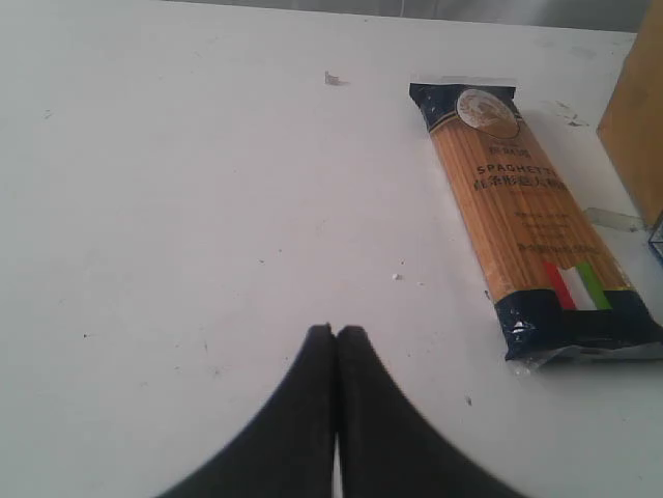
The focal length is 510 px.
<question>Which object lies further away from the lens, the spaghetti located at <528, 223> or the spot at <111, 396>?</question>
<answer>The spaghetti located at <528, 223> is the more distant one.</answer>
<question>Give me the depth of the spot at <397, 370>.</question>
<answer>Looks like 11.7 inches.</answer>
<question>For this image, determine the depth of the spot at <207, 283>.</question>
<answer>Estimated at 13.2 inches.</answer>
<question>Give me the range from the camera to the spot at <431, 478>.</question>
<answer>About 2.5 inches.</answer>
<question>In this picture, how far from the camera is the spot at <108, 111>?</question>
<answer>Around 18.9 inches.</answer>
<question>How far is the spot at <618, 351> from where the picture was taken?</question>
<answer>Looks like 11.8 inches.</answer>
